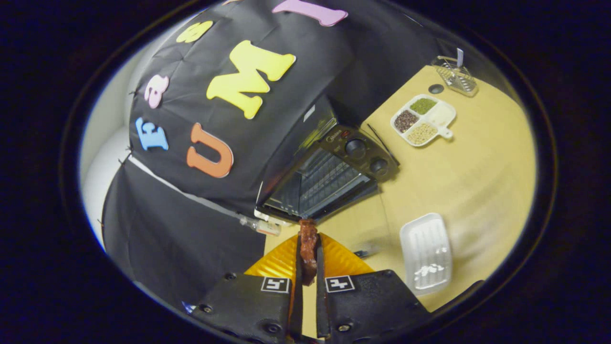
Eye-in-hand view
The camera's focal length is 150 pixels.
Seen from the camera, the open toaster oven at (329,177) lies at a depth of 44.5 cm.
From where the picture was taken, the spot at pixel (257,77) is about 45.5 cm away.
The camera's distance to the spot at pixel (275,226) comes out to 65.6 cm.
The range from the camera to the white tray at (426,251) is 16.3 cm.
